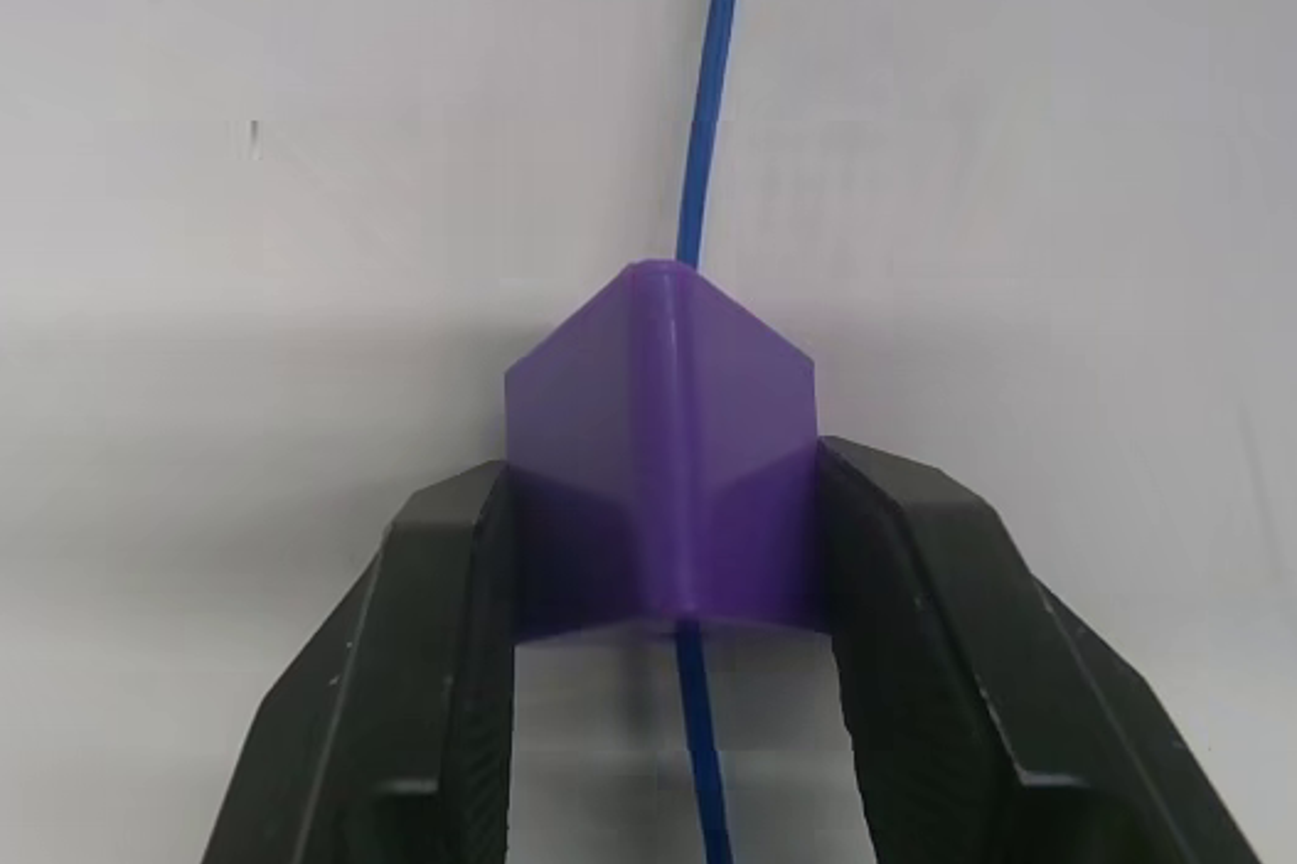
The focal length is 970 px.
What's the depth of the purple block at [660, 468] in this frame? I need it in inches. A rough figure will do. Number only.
3
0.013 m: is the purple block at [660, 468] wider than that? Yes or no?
Yes
